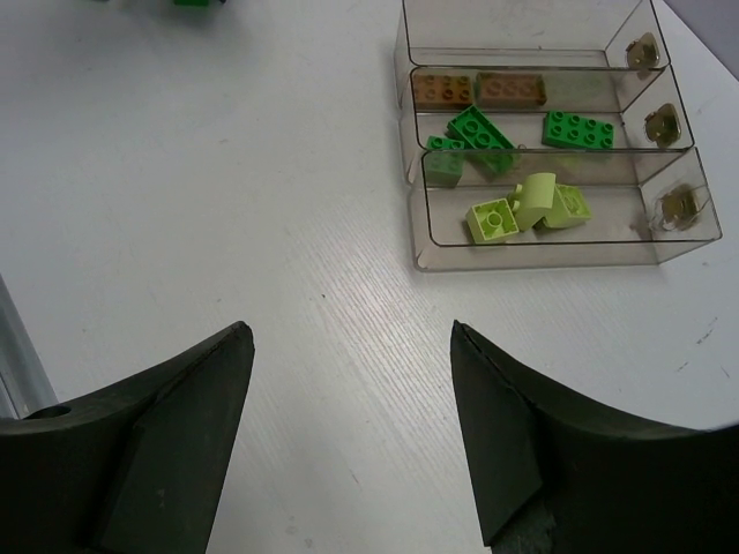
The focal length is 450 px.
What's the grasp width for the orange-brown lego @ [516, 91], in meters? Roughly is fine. About 0.03 m across.
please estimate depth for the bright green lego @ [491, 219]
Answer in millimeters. Looks like 385 mm.
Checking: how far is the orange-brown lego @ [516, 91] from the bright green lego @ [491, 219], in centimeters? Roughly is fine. 14 cm or so.
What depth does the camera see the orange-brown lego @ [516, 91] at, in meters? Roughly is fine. Close to 0.42 m.
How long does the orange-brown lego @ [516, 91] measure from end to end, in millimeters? around 65 mm
